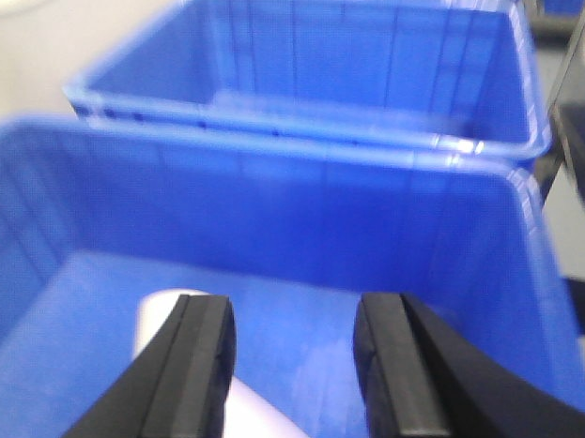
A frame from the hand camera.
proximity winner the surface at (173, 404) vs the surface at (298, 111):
the surface at (173, 404)
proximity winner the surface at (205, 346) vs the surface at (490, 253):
the surface at (205, 346)
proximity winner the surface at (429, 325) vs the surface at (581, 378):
the surface at (429, 325)
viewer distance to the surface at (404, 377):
8.7 cm
